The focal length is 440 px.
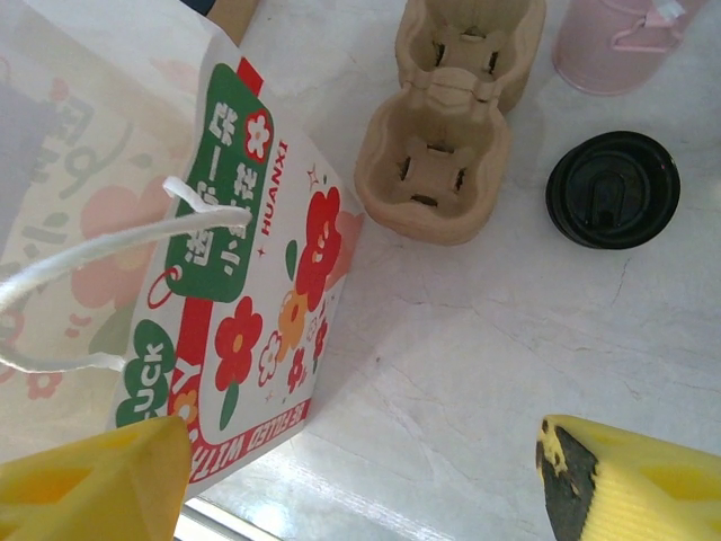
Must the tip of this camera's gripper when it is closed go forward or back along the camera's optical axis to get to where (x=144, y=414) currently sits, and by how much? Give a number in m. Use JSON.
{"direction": "forward", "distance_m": 0.069}

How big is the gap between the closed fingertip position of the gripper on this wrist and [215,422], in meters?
0.146

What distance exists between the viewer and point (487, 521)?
1.171 feet

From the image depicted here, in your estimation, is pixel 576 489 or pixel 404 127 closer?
pixel 576 489

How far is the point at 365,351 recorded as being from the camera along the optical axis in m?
0.399

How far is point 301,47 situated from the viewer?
1.516 feet

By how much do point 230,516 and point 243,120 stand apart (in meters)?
0.357

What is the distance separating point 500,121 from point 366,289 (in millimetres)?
180

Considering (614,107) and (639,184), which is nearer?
(639,184)

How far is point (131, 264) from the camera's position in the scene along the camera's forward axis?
0.311m

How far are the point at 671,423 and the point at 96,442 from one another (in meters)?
0.406

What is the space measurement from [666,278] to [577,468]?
35.8cm

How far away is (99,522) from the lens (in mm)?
64

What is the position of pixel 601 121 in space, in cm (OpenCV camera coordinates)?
(21.9, -13.4, 39.1)

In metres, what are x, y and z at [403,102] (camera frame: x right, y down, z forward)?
(0.037, -0.130, 0.339)

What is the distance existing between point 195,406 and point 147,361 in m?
0.044

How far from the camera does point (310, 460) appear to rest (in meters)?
0.392

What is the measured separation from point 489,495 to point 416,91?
1.077 ft

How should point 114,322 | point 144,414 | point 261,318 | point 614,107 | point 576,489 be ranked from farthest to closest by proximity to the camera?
point 614,107 > point 114,322 > point 261,318 > point 144,414 > point 576,489

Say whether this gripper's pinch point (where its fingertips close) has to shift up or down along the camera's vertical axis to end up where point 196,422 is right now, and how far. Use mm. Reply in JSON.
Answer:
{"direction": "down", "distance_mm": 32}

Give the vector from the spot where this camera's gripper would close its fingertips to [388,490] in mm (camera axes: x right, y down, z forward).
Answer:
(27, 151, 283)

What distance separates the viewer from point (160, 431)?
82mm

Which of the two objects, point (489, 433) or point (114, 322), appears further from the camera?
point (489, 433)

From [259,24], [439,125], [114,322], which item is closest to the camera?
[114,322]

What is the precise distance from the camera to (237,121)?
19.2 cm

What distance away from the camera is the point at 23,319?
24.3 cm

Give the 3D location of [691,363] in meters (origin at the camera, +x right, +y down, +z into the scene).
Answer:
(0.266, 0.073, 0.348)
